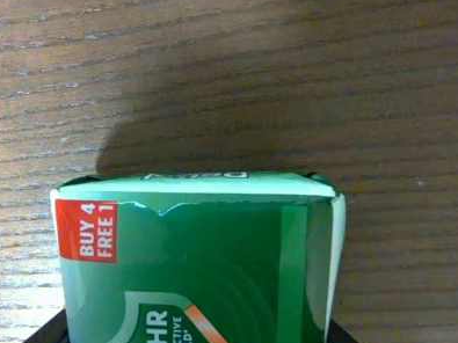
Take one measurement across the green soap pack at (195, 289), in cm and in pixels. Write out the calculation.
True size ~ 4.9 cm
Edge pixels: (64, 289), (333, 289)
Apparent size = 333 - 64 = 269 px
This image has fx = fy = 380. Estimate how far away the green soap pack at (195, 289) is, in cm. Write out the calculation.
Depth = focal length * true size / apparent size = 380 * 4.9 / 269 = 6.9 cm
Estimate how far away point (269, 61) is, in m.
0.088
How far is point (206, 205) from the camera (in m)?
0.063
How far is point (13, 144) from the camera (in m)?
0.097
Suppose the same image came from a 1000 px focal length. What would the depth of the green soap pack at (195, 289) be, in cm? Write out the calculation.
Depth = focal length * true size / apparent size = 1000 * 4.9 / 269 = 18.2 cm
